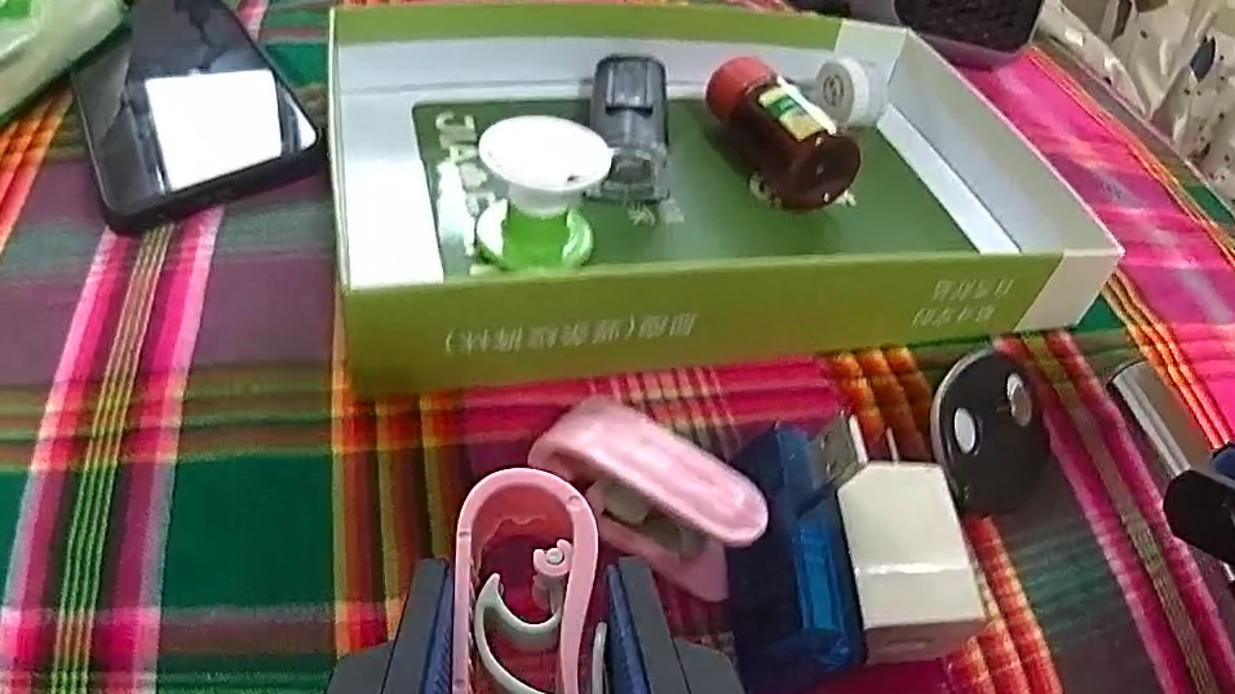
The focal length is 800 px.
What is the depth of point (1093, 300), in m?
0.22
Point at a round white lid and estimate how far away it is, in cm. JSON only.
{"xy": [543, 160], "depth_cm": 19.5}
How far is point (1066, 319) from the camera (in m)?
0.22
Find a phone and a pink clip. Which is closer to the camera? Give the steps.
Phone: pixel (191, 119), depth ≈ 24.5 cm
Pink clip: pixel (672, 504), depth ≈ 14.6 cm
Comparison: 14.6 < 24.5
Closer to the camera: pink clip
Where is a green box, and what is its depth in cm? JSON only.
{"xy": [672, 283], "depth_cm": 17.2}
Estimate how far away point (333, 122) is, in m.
0.20
